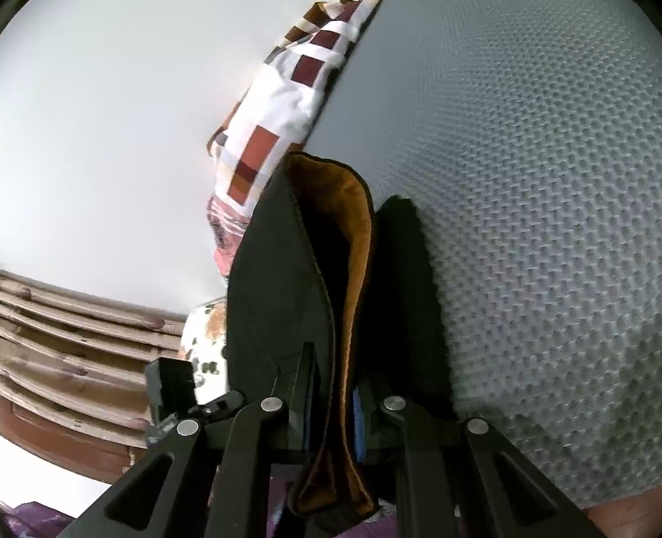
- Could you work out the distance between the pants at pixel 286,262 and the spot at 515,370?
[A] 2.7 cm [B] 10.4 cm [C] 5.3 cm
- B
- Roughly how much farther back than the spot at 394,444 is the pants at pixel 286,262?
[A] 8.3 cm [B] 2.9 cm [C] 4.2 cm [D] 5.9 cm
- D
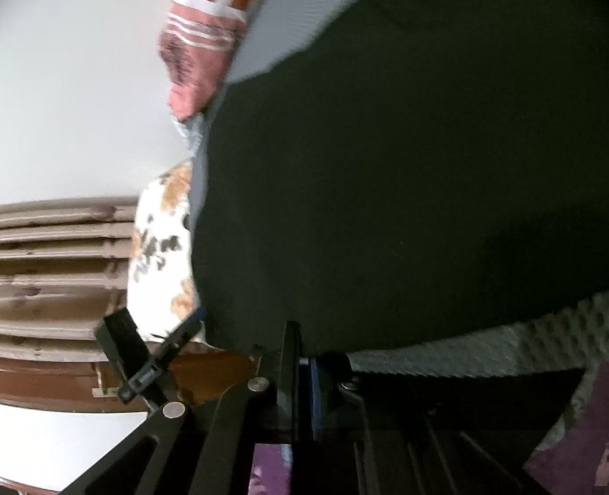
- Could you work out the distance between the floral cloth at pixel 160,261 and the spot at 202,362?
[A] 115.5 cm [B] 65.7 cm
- B
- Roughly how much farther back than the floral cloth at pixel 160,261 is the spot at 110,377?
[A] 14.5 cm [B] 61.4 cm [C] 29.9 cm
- A
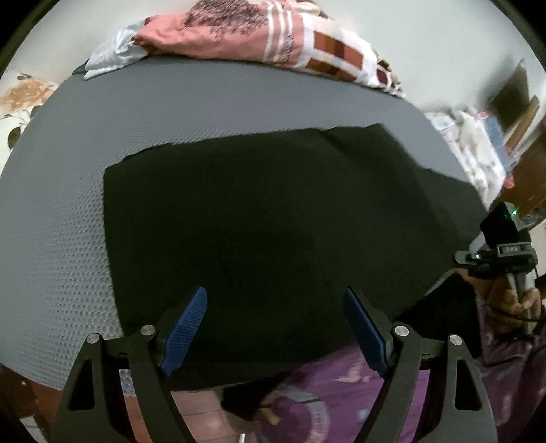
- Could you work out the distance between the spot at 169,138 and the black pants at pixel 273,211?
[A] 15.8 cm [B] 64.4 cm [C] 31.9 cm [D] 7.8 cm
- A
